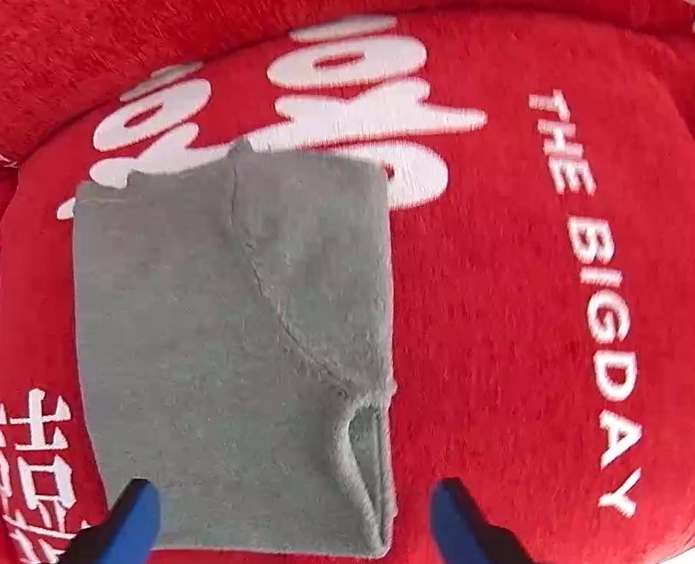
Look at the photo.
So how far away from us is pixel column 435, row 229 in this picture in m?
0.313 metres
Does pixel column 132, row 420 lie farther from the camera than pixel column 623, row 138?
no
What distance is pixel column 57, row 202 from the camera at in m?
0.399 metres
